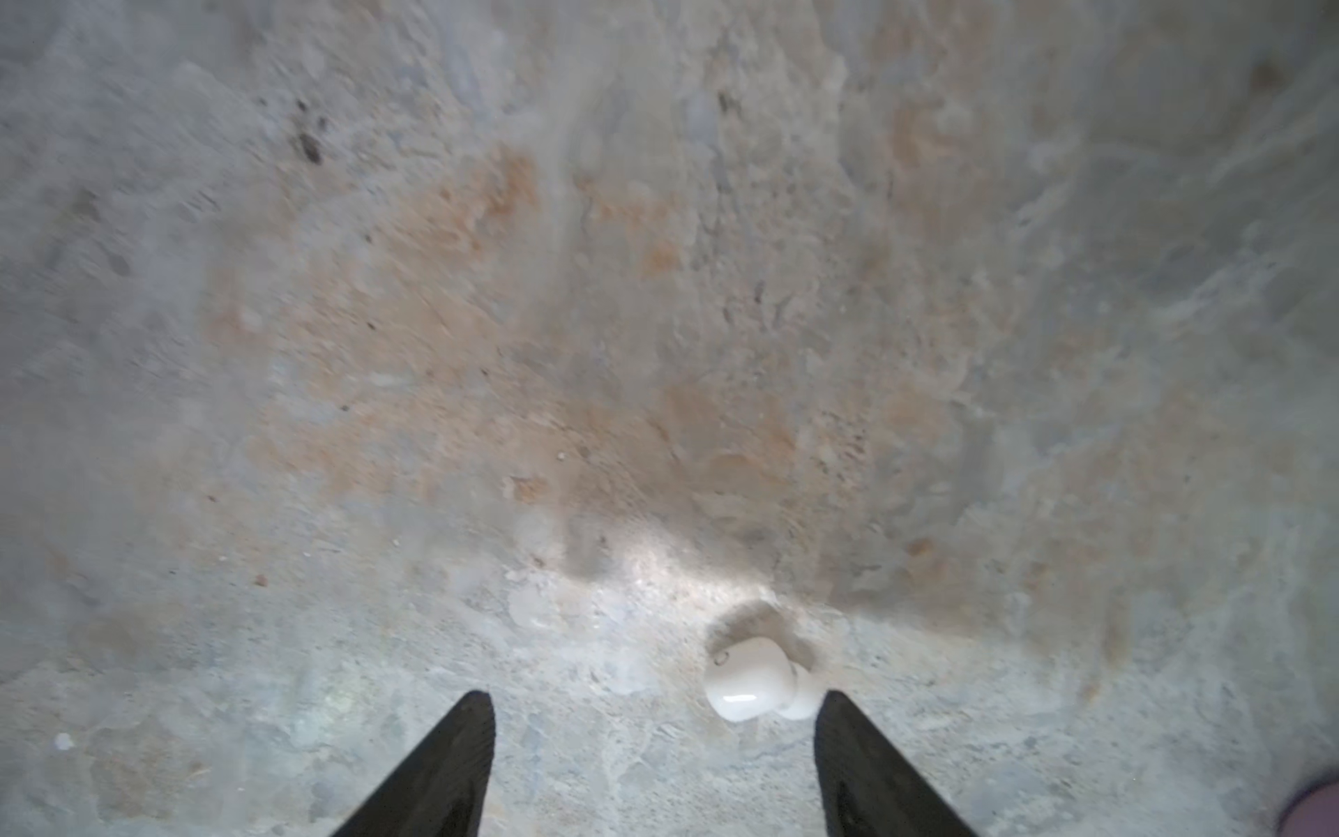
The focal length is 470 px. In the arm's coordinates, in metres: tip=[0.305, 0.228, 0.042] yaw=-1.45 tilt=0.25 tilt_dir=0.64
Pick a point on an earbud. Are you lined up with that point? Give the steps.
Earbud: at (750, 685)
Where the gripper would land: (665, 623)
Offset right in the image ≈ 0.023 m
Offset up in the image ≈ -0.013 m
Image right, in the arm's axes = (cos(yaw), sin(yaw)) = (cos(-1.45), sin(-1.45)) = (0.121, -0.993)
Image up, in the arm's axes = (-sin(yaw), cos(yaw)) = (0.993, 0.121)
Move = offset right · image right + offset up · image up = 0.023 · (0.121, -0.993) + (-0.013) · (0.993, 0.121) = (-0.010, -0.024) m
Goal = tip + move = (0.305, 0.228) + (-0.010, -0.024) = (0.295, 0.204) m
Length of the move = √((-0.010)² + (-0.024)²) = 0.026 m
Lined up (within 0.02 m)? 0.026 ≥ 0.02, so no
